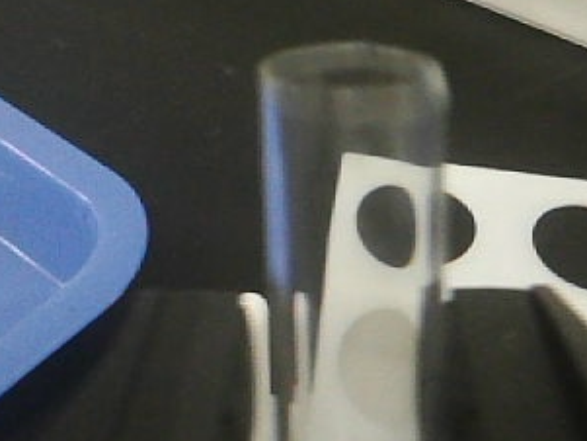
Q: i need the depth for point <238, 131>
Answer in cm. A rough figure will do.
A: about 36 centimetres
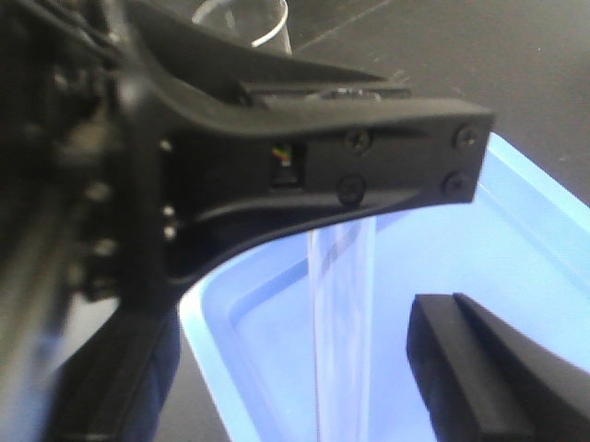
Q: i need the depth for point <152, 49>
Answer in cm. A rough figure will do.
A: about 12 centimetres
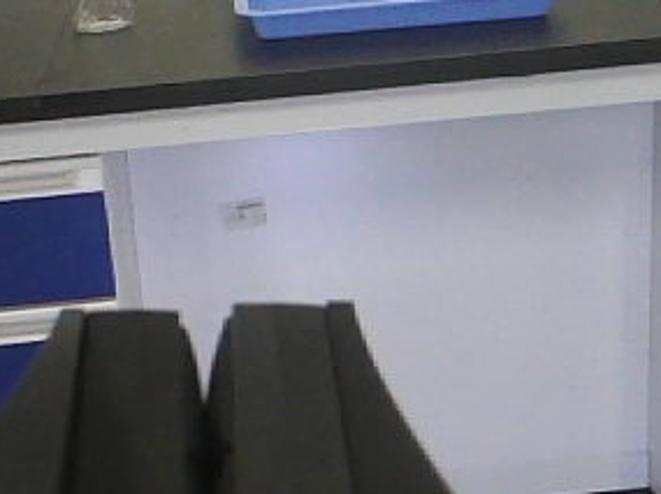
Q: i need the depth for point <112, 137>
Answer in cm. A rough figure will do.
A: about 101 centimetres
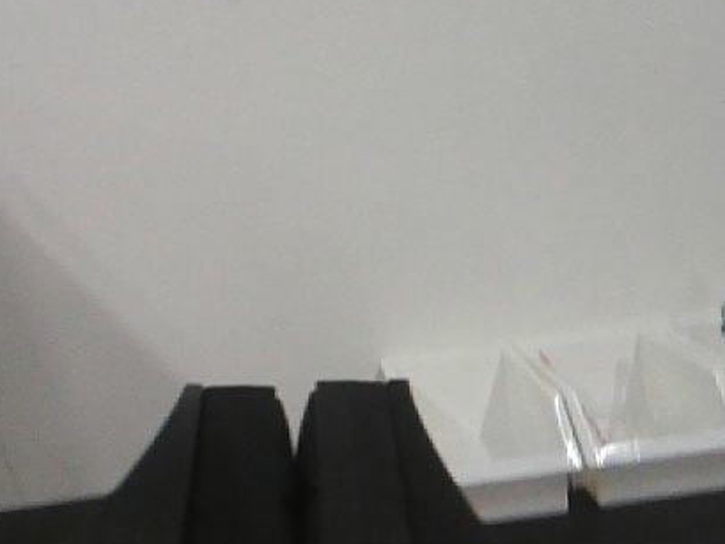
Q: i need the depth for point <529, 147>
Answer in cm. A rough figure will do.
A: about 101 centimetres
